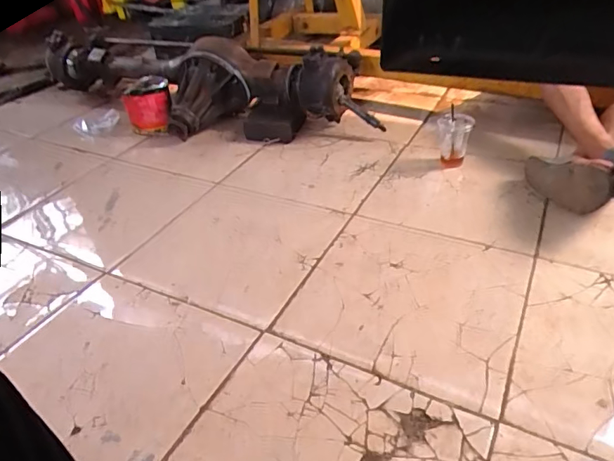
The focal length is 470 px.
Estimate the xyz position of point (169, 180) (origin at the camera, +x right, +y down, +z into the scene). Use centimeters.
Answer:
(-34.5, -12.6, 118.4)

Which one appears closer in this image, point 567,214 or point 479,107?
point 567,214

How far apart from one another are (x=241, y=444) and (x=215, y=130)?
910mm

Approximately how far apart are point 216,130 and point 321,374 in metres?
0.83

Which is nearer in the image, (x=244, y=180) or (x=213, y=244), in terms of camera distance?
(x=213, y=244)

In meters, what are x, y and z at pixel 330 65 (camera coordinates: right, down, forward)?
(0.061, -0.426, 1.214)

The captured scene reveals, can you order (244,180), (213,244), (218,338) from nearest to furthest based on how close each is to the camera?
(218,338) < (213,244) < (244,180)

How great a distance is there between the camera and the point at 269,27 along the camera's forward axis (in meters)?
1.68

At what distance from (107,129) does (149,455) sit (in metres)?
0.96

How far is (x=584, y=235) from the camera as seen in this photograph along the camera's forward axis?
3.231ft

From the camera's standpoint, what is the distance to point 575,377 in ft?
2.38

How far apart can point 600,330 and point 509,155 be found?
1.882 ft

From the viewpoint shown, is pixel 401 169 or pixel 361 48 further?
pixel 361 48

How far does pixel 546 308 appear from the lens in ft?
2.74

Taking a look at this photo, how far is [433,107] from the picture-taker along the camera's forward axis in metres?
1.56

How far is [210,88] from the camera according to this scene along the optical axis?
1263 millimetres

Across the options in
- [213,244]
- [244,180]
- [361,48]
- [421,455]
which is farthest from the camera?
[361,48]

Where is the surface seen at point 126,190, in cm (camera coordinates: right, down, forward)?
(-43.6, -9.8, 114.0)

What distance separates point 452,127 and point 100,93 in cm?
108.2

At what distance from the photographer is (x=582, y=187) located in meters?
0.96

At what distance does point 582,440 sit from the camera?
65.1cm

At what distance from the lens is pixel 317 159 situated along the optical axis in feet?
4.06

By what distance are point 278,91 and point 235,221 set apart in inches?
17.78
